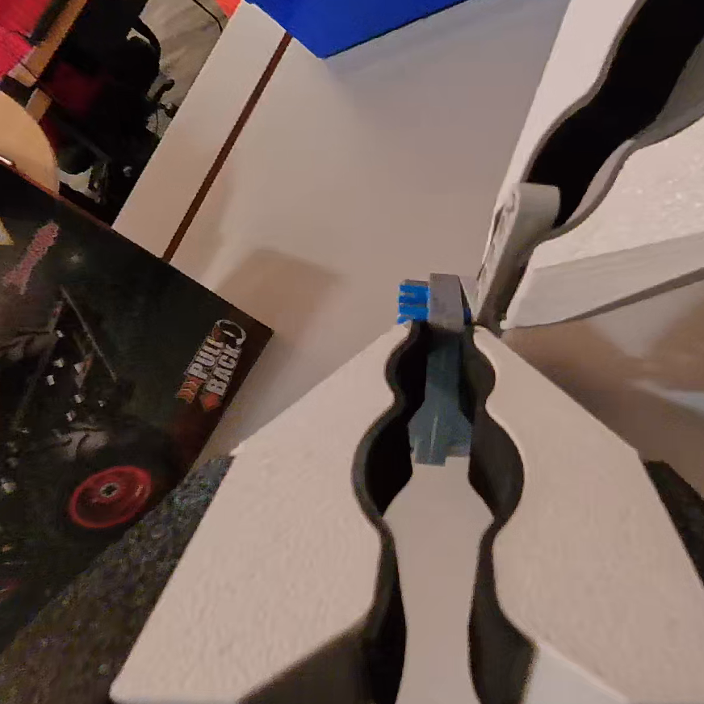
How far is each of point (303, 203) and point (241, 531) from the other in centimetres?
29.9

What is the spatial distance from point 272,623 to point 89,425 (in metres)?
0.237

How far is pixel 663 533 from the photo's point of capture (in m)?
0.078

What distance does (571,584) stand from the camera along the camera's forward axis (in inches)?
2.83

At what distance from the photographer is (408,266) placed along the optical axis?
268 millimetres

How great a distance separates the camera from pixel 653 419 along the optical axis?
0.514 feet

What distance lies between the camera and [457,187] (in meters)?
0.269

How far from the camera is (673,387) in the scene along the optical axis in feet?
0.515

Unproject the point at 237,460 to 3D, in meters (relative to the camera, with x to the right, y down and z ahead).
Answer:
(-0.016, 0.016, 0.098)

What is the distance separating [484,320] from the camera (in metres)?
0.149

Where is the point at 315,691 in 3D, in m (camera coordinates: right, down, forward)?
(-0.003, 0.035, 0.066)

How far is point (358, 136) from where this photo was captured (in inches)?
14.01

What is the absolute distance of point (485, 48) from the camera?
30.5cm

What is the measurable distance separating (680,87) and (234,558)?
11.1 centimetres

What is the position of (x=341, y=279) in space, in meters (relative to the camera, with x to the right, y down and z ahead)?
(-0.002, -0.032, 0.300)
